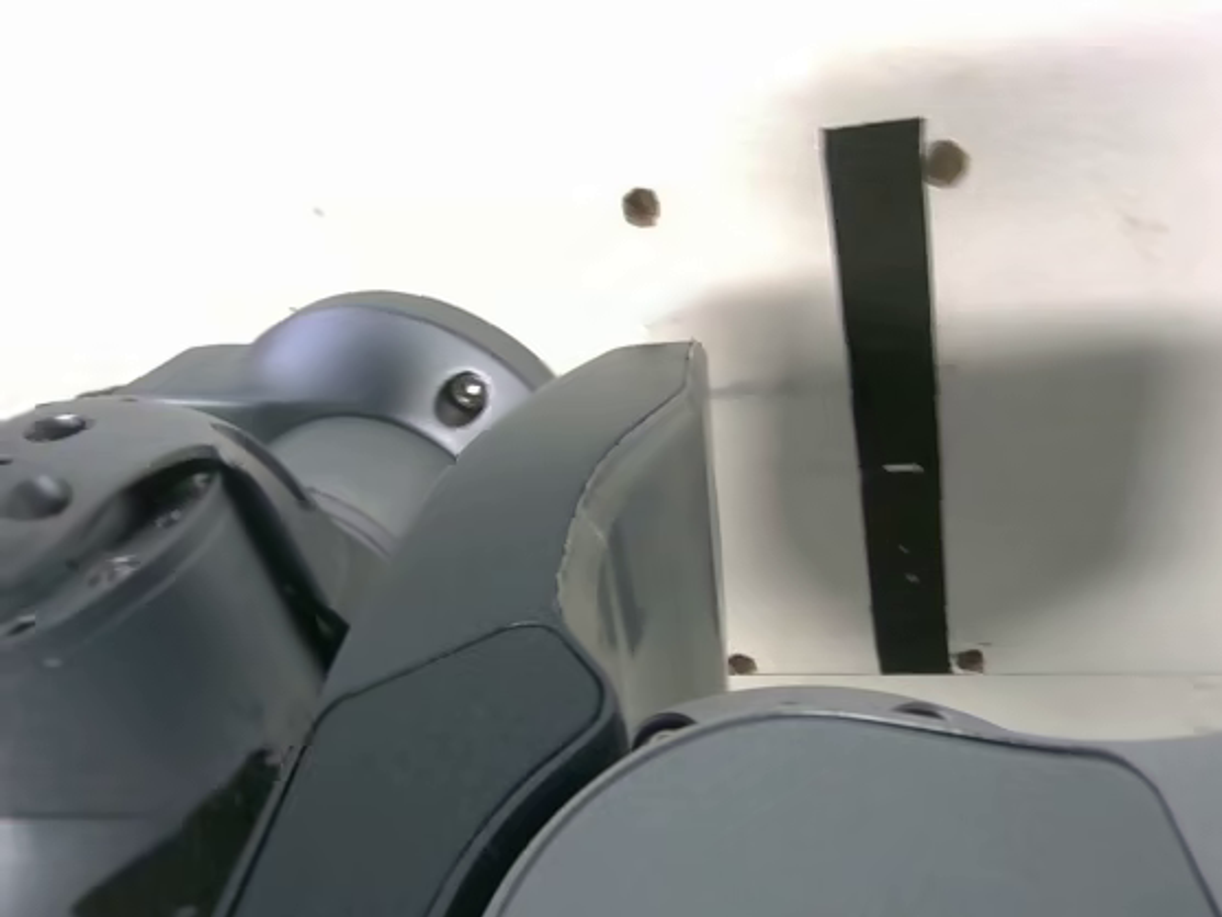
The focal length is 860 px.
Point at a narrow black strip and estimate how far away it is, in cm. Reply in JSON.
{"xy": [869, 161], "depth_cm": 17.5}
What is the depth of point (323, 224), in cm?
20.1
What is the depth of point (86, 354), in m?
0.231
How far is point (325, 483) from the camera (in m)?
0.175
